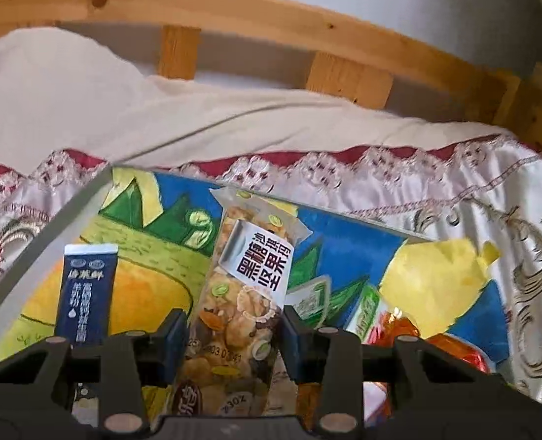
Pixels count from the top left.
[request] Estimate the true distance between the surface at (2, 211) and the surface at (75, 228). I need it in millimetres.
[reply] 70 mm
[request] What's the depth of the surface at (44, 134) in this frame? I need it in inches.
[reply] 12.3 in
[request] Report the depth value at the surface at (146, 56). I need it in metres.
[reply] 0.397 m
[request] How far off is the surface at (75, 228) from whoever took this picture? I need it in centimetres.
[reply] 26.7 cm
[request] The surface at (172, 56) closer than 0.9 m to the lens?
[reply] yes
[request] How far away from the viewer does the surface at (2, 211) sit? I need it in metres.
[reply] 0.244 m
